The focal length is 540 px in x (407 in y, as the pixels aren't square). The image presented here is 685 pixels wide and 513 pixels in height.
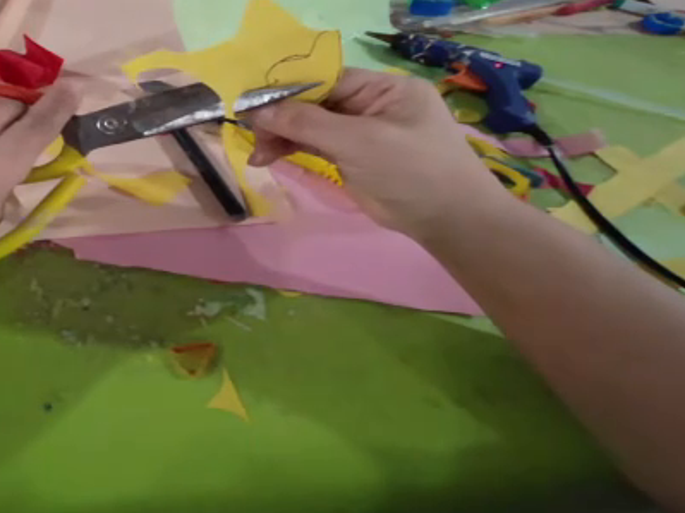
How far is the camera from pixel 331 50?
21.0 cm

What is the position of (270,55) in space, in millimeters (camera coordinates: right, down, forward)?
(-21, -100, 202)

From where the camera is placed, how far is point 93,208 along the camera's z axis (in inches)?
10.45

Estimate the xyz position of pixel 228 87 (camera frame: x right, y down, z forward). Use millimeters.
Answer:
(-39, -86, 205)

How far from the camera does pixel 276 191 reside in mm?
315

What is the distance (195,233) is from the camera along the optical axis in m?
0.283

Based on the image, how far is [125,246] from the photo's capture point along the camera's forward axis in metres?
0.263

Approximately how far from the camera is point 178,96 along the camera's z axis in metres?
0.206

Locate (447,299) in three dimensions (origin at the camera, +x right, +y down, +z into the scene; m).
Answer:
(0.046, 0.024, 0.321)

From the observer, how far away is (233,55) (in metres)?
0.194

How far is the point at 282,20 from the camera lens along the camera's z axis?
192 mm

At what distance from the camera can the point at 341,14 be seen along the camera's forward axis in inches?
16.05
